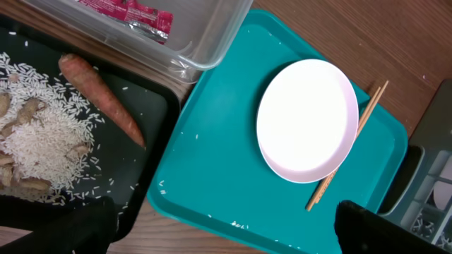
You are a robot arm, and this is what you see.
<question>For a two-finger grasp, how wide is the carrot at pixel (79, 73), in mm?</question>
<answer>22</answer>
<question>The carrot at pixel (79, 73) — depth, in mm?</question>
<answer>233</answer>
